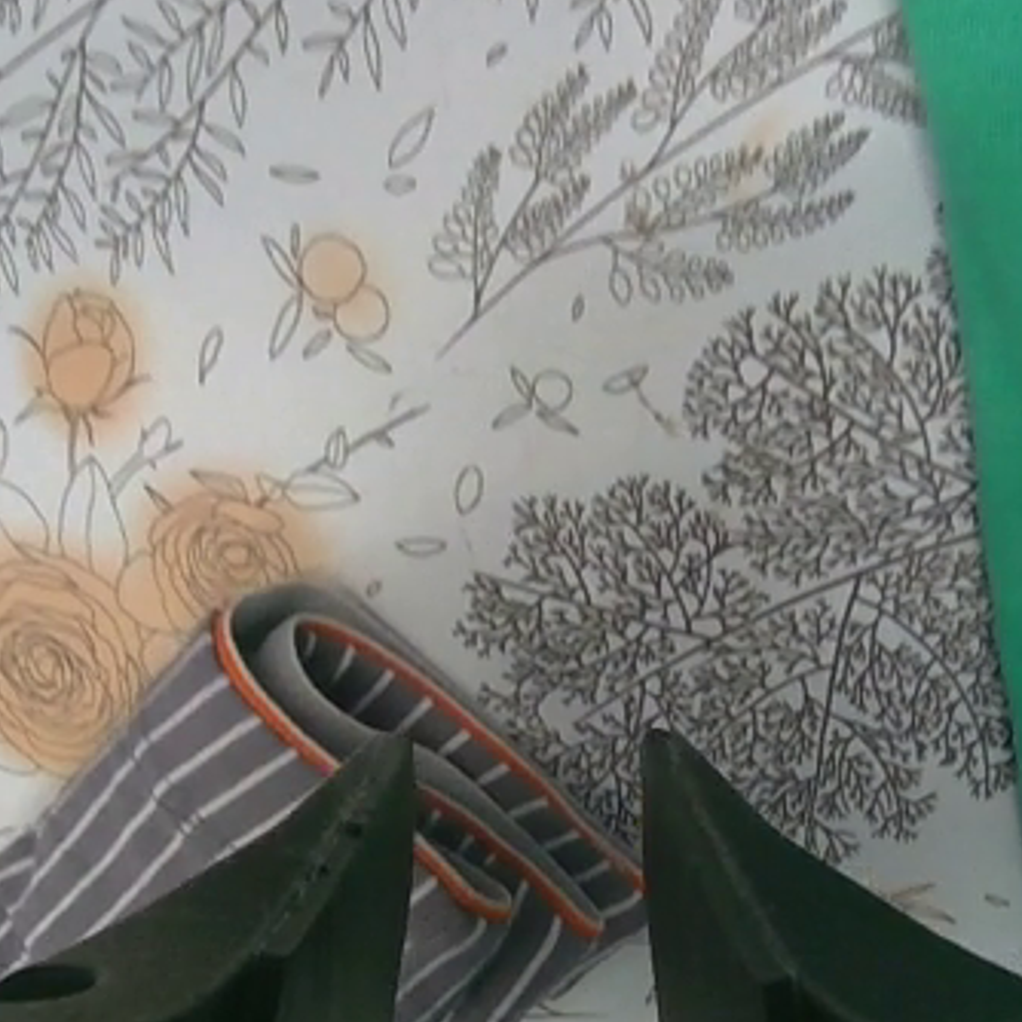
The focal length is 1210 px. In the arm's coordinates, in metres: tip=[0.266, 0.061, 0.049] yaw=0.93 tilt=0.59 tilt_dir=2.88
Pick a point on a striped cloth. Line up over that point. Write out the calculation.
Striped cloth: at (295, 677)
Going straight down, the gripper lands at: (589, 651)
Error right in the picture ≈ -0.038 m
Error up in the picture ≈ 0.001 m
Picture right, in the arm's axes = (cos(yaw), sin(yaw)) = (cos(0.93), sin(0.93)) = (0.598, 0.802)
Picture up, in the arm's axes = (-sin(yaw), cos(yaw)) = (-0.802, 0.598)
Move = error right × picture right + error up × picture up = -0.038 × (0.598, 0.802) + 0.001 × (-0.802, 0.598) = (-0.024, -0.030) m
New position = tip + move = (0.266, 0.061) + (-0.024, -0.030) = (0.242, 0.031) m
Distance to move = √((-0.024)² + (-0.030)²) = 0.038 m
Already lined up (within 0.02 m)? 0.038 ≥ 0.02, so no
